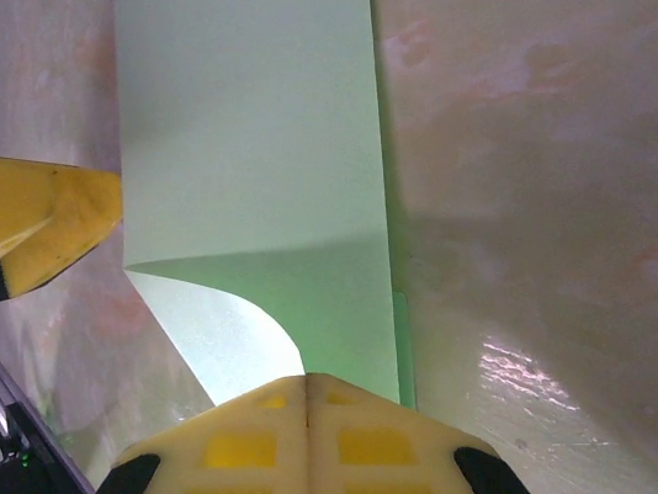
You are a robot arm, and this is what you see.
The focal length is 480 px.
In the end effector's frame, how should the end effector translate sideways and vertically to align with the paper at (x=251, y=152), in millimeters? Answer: 16 millimeters left; 27 millimeters up.
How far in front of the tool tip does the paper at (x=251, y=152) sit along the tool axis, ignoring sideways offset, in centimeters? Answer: 7.1 centimeters.
